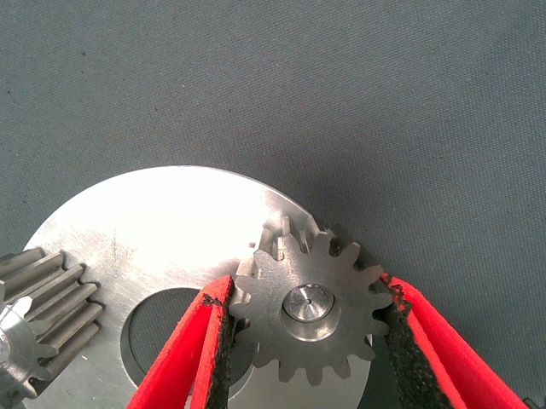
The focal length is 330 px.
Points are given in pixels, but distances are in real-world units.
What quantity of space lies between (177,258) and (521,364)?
146mm

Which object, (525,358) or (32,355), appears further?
(525,358)

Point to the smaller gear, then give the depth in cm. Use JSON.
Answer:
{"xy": [312, 310], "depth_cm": 8.7}

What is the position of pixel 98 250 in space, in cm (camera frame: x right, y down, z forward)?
(-6.4, 1.8, 11.5)

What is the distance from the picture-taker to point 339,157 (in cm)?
11.9

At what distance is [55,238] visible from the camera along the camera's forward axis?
11.4 cm

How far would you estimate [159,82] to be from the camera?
11.3cm

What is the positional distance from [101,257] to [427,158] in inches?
4.84

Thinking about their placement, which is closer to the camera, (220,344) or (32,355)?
(220,344)

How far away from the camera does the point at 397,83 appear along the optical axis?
11.5 centimetres

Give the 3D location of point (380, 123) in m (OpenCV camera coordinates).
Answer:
(0.037, -0.027, 0.117)

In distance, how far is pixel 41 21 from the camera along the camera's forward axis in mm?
109

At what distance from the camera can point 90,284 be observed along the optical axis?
11.6 cm

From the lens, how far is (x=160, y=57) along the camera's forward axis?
11.2 cm

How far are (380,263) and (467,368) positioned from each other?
2.55 inches

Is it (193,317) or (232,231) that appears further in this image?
(232,231)

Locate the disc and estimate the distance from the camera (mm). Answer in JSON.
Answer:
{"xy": [170, 229], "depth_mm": 113}

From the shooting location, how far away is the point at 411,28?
112 millimetres
